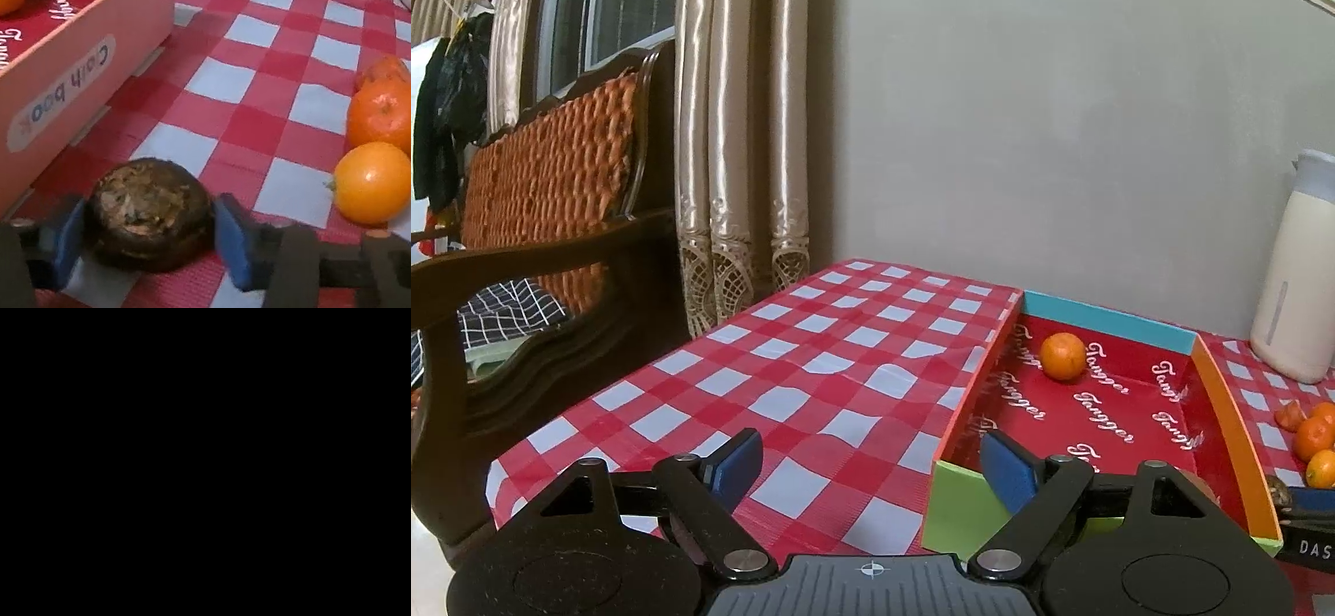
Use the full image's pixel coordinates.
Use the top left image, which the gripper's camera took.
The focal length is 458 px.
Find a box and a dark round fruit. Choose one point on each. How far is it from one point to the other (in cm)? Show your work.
Box: pixel (65, 75), depth: about 17.6 cm
Dark round fruit: pixel (154, 213), depth: about 14.1 cm
Gap in the image plane: about 5.7 cm
Depth gap = 17.6 - 14.1 = 3.5 cm
Distance = sqrt(gap in the image plane^2 + depth gap^2) = sqrt(5.7^2 + 3.5^2) = 6.7 cm
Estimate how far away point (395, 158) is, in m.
0.148
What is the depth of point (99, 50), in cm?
19.6
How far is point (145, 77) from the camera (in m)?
0.242
